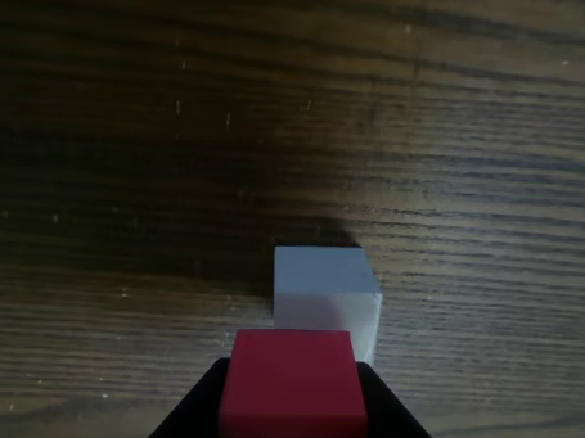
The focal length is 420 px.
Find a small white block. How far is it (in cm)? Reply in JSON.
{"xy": [325, 293], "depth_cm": 9.7}
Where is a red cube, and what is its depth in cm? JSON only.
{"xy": [291, 411], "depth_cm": 7.2}
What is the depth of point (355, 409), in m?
0.073
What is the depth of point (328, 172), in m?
0.115
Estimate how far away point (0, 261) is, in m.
0.123
